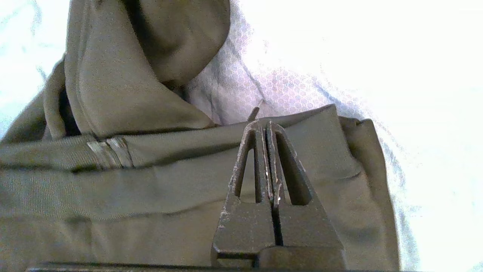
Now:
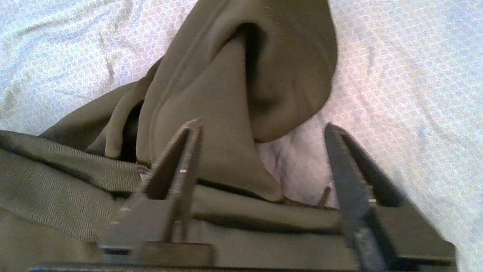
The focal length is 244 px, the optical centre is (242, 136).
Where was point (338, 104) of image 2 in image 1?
[241, 32]
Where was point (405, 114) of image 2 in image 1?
[302, 24]
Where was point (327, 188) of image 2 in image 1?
[256, 108]
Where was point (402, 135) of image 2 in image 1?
[304, 43]
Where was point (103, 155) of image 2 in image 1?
[53, 141]
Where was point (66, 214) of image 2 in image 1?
[39, 201]
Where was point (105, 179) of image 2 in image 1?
[61, 160]
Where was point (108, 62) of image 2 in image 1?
[38, 67]
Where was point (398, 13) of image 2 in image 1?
out of view
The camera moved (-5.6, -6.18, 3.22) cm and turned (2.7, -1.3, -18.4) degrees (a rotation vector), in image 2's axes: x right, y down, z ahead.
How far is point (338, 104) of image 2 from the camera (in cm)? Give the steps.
In image 1: (241, 32)
Lens distortion: small
Corrected for the turn = (241, 32) rotated by (-2.7, 1.3, 18.4) degrees = (277, 51)
Parallax in x = 277 − 338 = -61 px
Pixels from centre = 277 − 242 = 35 px
Depth = (focal length × move right − pixels from centre × move ahead) ÷ parallax = (244 × (-5.6) − 35 × 3.22) ÷ (-61) = (-1366.4 − 112.7) ÷ (-61) = -1479.1 ÷ (-61) = 24.2 cm
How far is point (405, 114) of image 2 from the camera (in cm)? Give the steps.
In image 1: (302, 24)
Lens distortion: small
Corrected for the turn = (302, 24) rotated by (-2.7, 1.3, 18.4) degrees = (337, 62)
Parallax in x = 337 − 405 = -68 px
Pixels from centre = 337 − 242 = 95 px
Depth = (focal length × move right − pixels from centre × move ahead) ÷ parallax = (244 × (-5.6) − 95 × 3.22) ÷ (-68) = (-1366.4 − 305.9) ÷ (-68) = -1672.3 ÷ (-68) = 24.6 cm
